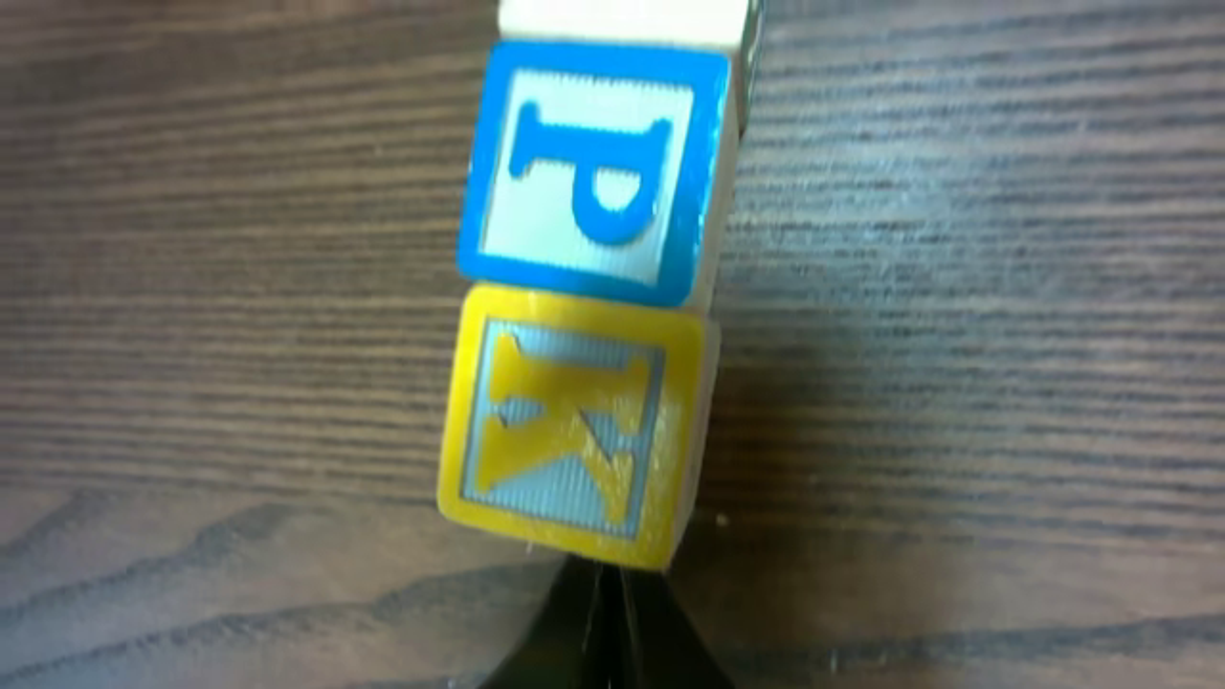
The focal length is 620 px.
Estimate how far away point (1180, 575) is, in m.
0.085
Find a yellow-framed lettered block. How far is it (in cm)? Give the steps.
Location: (573, 431)
Edges: (448, 409), (700, 446)
Size in pixels = √((700 - 448)² + (446 - 409)²) = 255 px
Real size ≈ 3.1 cm
Depth = focal length · real size / size in pixels = 620 · 3.1 / 255 = 7.5 cm
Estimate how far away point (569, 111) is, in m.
0.075
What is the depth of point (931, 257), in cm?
9.2
